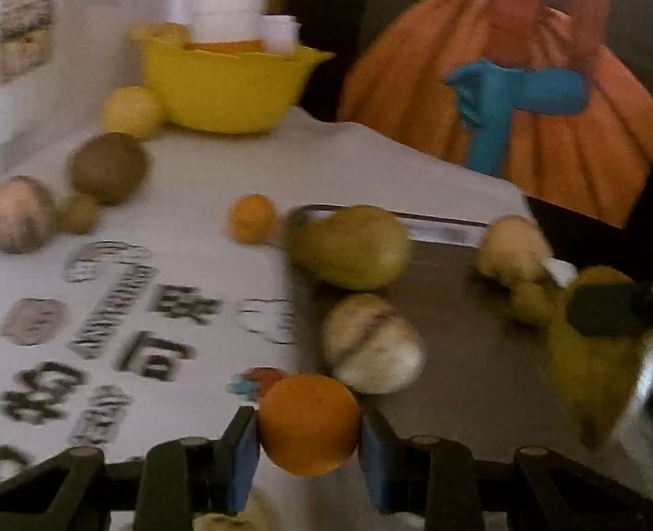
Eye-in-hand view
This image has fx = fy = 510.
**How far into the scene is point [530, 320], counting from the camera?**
32.2 centimetres

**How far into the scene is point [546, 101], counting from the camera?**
80.7 centimetres

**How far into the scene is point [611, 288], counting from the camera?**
16.8 centimetres

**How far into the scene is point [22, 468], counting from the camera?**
16.4 centimetres

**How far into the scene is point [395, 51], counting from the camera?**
80.6 centimetres

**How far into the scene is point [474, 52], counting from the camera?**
78.5 centimetres

